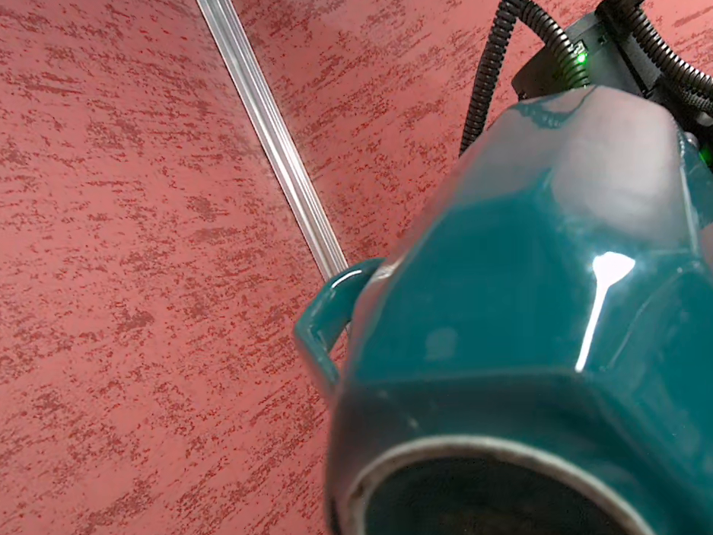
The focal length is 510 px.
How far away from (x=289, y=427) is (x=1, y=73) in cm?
43.7

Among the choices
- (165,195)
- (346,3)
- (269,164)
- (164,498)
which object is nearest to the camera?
(164,498)

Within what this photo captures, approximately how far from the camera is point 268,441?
65.8 centimetres

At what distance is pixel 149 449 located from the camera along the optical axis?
53.9cm

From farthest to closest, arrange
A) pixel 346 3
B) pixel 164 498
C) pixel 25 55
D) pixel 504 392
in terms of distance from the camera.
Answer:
pixel 346 3, pixel 25 55, pixel 164 498, pixel 504 392

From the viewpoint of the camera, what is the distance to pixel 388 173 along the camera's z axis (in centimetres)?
83.4

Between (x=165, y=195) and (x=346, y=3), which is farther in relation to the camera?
(x=346, y=3)

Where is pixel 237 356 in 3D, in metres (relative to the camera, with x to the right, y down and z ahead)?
(-0.137, 0.105, 0.670)

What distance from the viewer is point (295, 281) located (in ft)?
2.704

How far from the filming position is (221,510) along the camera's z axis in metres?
0.570

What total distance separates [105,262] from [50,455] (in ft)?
0.600

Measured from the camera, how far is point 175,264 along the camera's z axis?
2.142 ft

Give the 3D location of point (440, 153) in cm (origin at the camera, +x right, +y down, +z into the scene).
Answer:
(13.2, -15.9, 78.7)

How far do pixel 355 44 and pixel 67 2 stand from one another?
13.41 inches

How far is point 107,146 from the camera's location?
2.115ft

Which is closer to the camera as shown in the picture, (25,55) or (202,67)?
(25,55)

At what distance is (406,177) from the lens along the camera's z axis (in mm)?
821

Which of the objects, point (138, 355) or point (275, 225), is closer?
point (138, 355)

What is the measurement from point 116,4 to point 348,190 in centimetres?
34.7

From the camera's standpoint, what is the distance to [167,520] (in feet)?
1.714

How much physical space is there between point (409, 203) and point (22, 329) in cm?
50.4

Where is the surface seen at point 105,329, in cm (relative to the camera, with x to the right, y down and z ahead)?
(-22.8, 5.9, 55.5)
